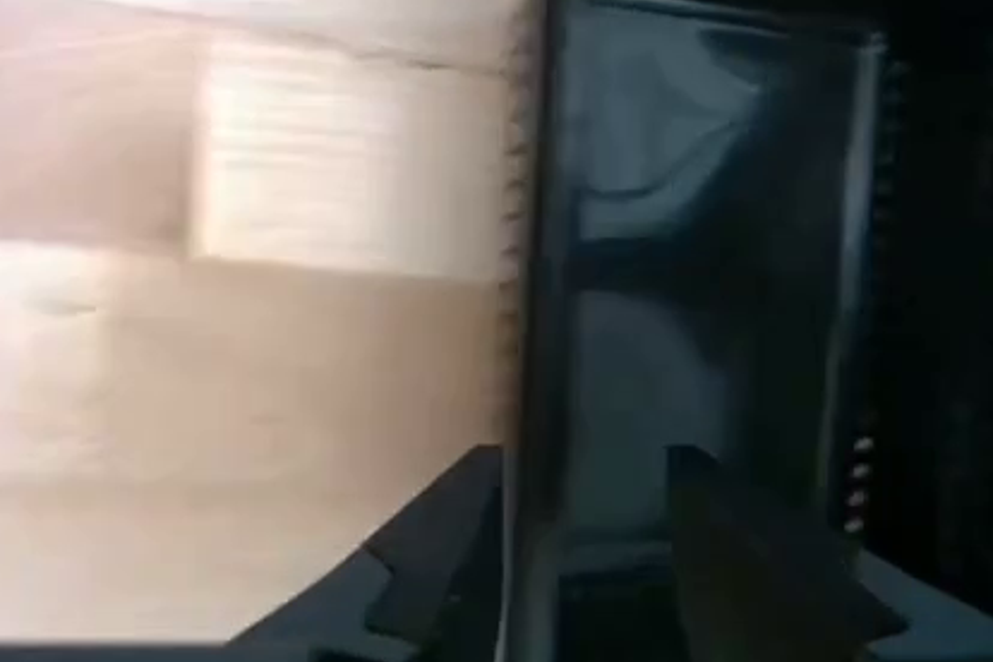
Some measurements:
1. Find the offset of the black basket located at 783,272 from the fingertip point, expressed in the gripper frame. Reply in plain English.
My fingers reach the black basket located at 783,272 once I move 5 cm right, 1 cm up and 9 cm forward.
